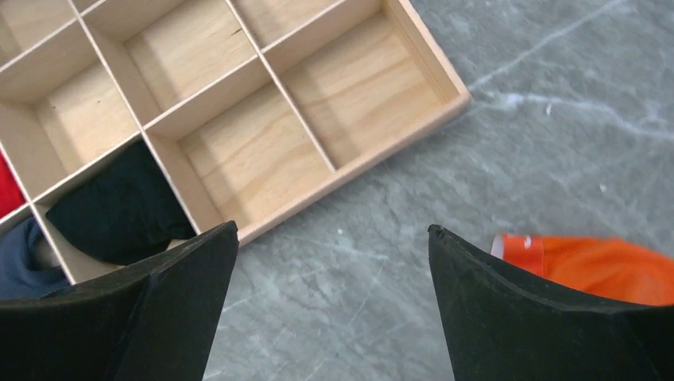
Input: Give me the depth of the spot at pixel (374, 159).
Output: 258 millimetres
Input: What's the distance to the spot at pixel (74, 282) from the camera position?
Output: 266 millimetres
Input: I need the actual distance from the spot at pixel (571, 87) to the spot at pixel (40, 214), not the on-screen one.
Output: 444 millimetres
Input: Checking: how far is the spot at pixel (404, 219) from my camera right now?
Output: 293 millimetres
